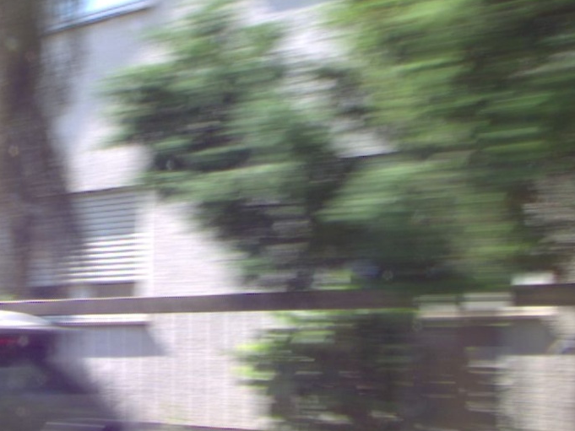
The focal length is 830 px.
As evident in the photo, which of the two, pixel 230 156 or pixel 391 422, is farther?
pixel 391 422

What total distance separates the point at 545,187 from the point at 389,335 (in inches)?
84.2

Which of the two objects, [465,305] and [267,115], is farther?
[465,305]

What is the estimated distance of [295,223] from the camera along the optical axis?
4.76 meters

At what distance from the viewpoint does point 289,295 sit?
182 inches

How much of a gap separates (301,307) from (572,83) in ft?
6.10

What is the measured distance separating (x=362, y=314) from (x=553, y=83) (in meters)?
1.76

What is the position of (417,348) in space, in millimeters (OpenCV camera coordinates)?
(814, 827, 5542)

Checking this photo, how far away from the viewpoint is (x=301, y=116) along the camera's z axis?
13.6 ft

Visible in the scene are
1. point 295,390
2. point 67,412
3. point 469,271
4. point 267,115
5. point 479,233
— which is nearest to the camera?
point 67,412

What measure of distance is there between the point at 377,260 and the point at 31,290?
8.72ft

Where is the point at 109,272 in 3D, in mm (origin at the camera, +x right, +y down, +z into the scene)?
(-1709, 511, 7887)

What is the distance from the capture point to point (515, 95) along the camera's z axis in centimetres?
371

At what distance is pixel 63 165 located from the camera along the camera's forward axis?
258 inches

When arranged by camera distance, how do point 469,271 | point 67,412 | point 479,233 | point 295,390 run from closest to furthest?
point 67,412 < point 469,271 < point 479,233 < point 295,390

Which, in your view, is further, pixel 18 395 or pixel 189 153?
pixel 189 153

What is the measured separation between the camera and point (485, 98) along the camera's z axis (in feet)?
13.1

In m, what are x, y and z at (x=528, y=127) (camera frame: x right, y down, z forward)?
(0.92, -0.32, 3.66)

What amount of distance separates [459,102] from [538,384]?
310cm

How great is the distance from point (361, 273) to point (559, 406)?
2.29 m

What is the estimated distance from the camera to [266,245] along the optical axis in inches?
175

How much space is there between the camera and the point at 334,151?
4238 millimetres

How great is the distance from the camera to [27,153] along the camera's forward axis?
6.25 m
